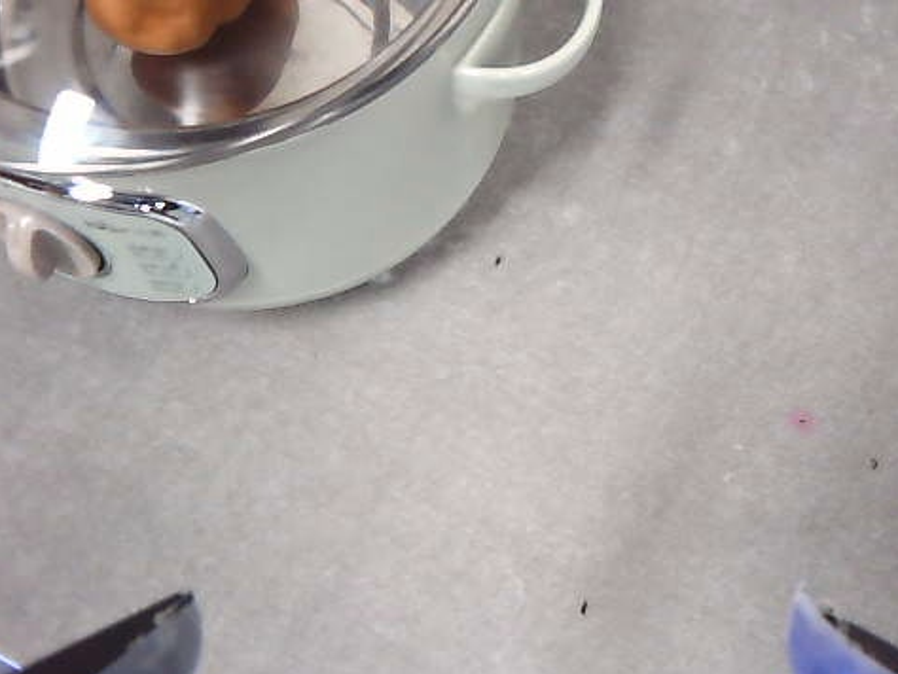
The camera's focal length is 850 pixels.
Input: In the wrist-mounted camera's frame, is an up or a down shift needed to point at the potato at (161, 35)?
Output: up
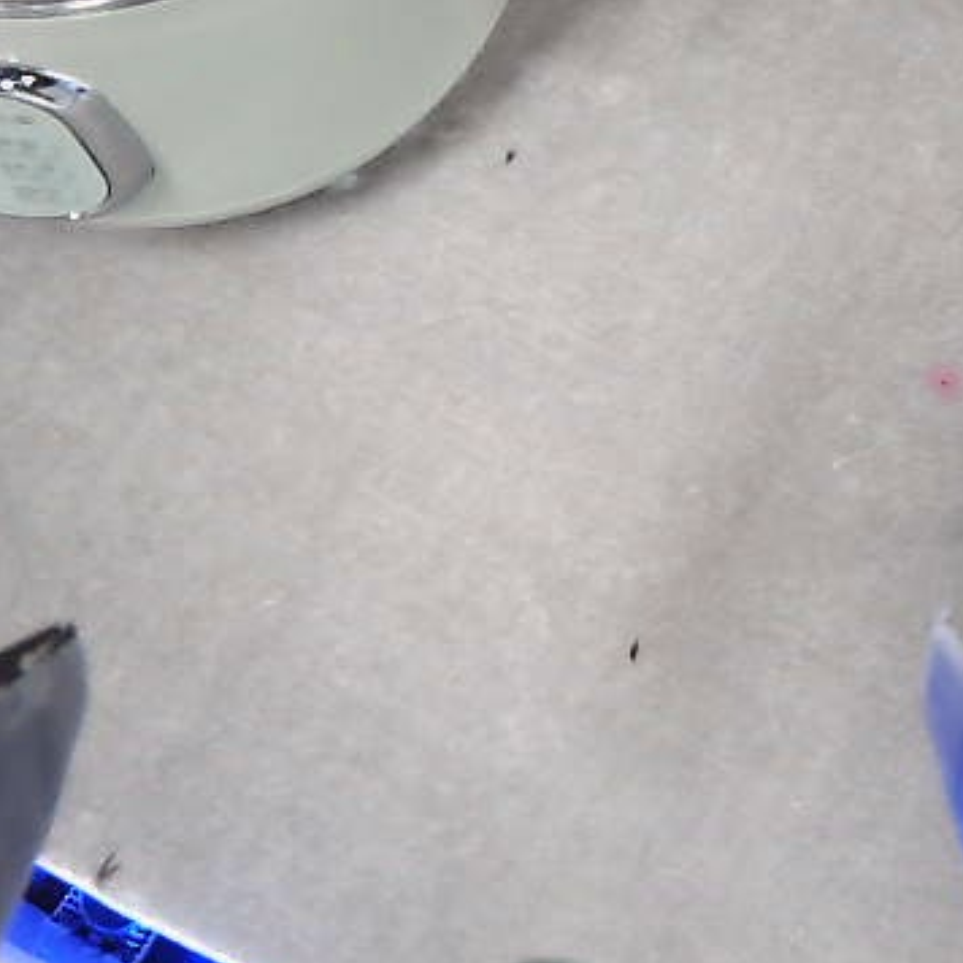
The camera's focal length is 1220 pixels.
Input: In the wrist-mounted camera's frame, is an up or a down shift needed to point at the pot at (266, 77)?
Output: up
